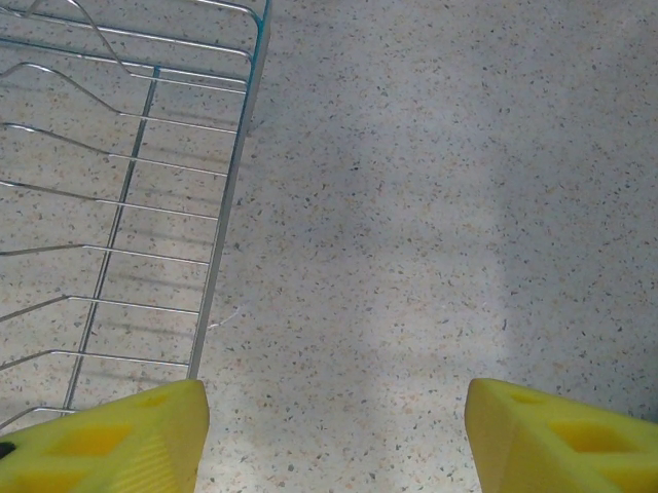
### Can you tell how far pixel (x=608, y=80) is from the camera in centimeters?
~33.8 centimeters

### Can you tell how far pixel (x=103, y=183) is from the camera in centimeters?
~27.5 centimeters

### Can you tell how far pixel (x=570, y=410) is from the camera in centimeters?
~7.3 centimeters

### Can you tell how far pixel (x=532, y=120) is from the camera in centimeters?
~32.1 centimeters

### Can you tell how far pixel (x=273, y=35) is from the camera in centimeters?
~31.8 centimeters

